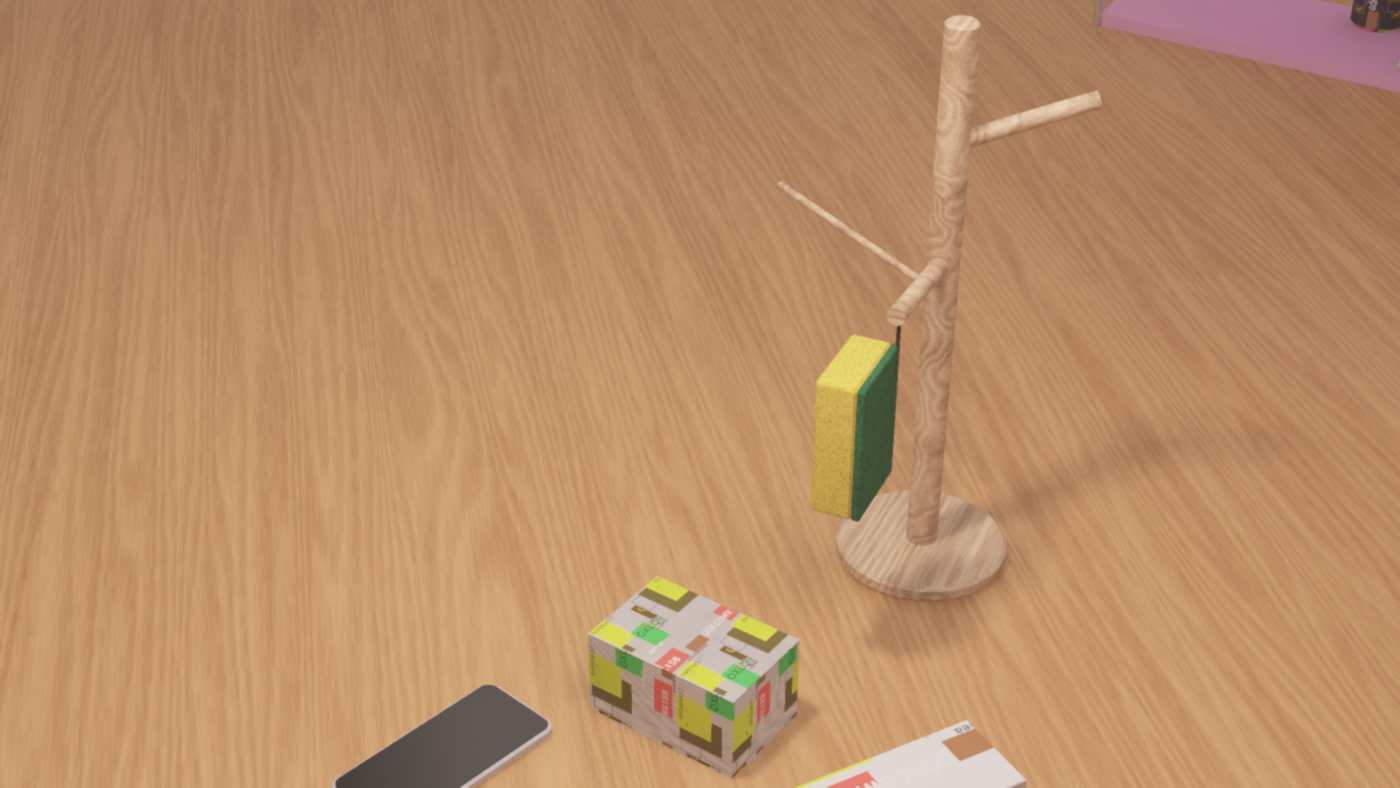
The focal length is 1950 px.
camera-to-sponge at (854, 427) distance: 1.3 m
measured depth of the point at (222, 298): 1.9 m
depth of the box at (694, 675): 1.3 m
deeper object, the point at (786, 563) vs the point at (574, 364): the point at (574, 364)
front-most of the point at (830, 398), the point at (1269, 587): the point at (830, 398)
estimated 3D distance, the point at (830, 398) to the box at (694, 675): 0.2 m
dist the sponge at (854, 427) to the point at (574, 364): 0.5 m
